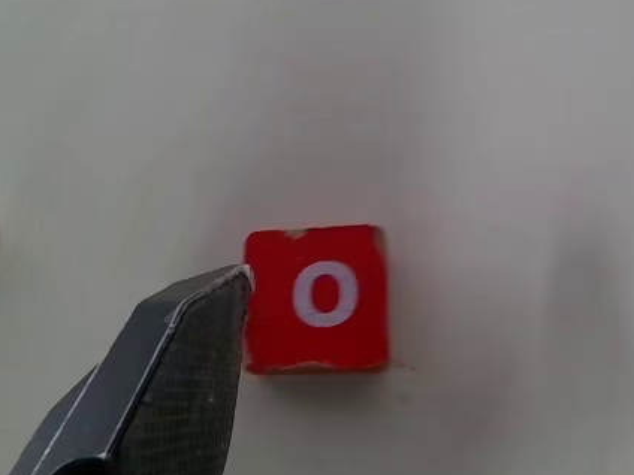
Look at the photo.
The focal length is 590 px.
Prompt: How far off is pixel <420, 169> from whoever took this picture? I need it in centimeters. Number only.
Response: 13.3

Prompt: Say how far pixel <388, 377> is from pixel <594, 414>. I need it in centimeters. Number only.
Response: 4.1

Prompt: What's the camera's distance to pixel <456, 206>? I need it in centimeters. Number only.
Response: 12.9

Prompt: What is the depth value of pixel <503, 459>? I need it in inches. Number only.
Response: 4.4

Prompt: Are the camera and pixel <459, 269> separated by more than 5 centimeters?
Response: yes

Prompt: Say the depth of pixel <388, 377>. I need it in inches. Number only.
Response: 4.7

